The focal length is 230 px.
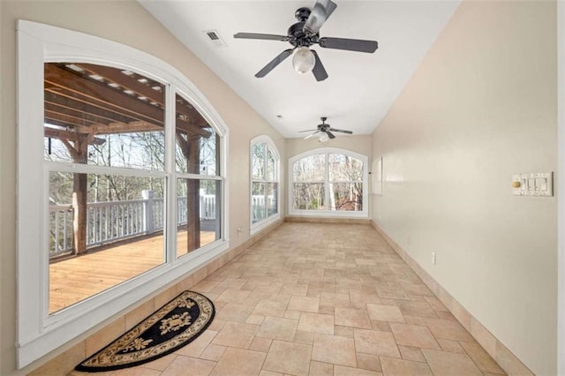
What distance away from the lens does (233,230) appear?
396cm

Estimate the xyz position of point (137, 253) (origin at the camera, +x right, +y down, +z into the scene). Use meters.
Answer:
(-1.41, 0.64, 2.27)

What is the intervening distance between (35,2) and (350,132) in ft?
17.7

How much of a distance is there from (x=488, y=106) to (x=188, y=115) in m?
2.94

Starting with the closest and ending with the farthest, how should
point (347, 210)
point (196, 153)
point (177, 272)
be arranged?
point (177, 272) → point (196, 153) → point (347, 210)

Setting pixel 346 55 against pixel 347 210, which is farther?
pixel 347 210

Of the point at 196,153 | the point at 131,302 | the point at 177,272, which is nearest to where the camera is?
the point at 131,302

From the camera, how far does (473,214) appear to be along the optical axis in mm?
1859

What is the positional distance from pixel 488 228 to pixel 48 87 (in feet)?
10.4

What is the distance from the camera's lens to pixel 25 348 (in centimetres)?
132

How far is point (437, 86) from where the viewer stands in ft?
8.23

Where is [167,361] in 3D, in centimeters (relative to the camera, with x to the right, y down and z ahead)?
(-80, 121, 162)

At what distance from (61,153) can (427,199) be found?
3.43m

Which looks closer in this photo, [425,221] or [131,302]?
[131,302]

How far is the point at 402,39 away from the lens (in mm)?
2510

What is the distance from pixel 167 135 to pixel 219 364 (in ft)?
6.97

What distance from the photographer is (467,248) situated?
77.1 inches

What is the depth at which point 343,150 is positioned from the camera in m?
7.46

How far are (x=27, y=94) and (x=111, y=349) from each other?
1805 millimetres

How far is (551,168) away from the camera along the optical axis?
120 cm

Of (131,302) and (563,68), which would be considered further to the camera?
(131,302)

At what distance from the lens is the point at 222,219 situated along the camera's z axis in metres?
3.68

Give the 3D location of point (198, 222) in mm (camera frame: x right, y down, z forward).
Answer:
(-1139, 471, 3148)
